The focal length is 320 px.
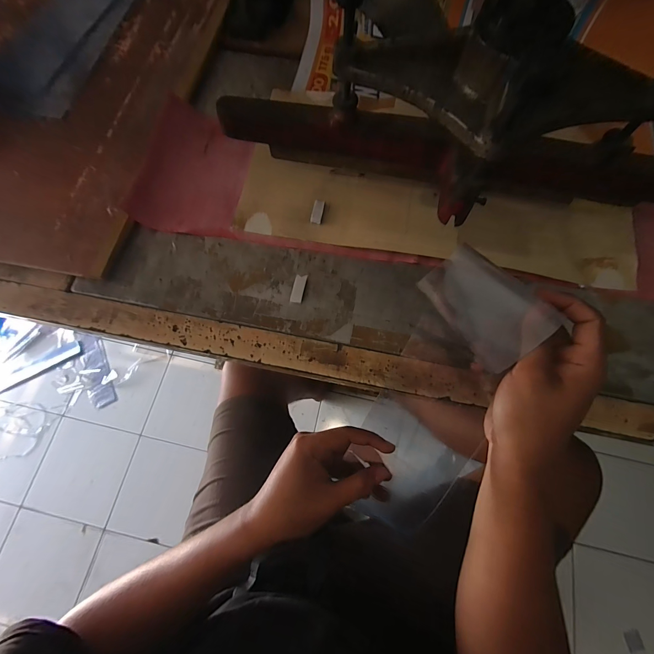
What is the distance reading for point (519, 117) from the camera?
0.224 m

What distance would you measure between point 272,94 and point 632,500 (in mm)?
1625

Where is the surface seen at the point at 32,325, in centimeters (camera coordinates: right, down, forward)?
(-116.3, -0.8, 125.6)

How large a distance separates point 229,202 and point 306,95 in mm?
206

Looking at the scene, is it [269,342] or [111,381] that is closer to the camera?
[269,342]

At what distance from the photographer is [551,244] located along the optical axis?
0.359 metres

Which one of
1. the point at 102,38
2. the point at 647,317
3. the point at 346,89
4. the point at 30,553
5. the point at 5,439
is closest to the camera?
the point at 346,89

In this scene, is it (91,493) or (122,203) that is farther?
(91,493)

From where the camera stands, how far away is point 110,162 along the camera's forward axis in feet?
1.266

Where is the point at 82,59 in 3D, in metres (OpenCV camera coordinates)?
(-0.341, -0.373, 0.443)

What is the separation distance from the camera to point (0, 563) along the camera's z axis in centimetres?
104.7

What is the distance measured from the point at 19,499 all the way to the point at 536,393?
1.600 meters

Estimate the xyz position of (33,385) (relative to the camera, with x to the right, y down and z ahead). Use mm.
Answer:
(-1120, 224, 1214)

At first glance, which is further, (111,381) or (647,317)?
(111,381)

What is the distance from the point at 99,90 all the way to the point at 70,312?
1.036ft

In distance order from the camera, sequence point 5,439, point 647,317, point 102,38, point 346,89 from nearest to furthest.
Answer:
point 346,89
point 647,317
point 102,38
point 5,439

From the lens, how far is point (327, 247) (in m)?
0.361

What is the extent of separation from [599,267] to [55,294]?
598mm

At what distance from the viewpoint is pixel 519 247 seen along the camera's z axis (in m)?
0.354

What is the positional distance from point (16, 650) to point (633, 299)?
0.661 meters

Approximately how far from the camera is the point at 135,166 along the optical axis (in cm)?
37.5

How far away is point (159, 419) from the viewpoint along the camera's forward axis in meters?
1.174

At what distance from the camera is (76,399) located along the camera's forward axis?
121.5cm
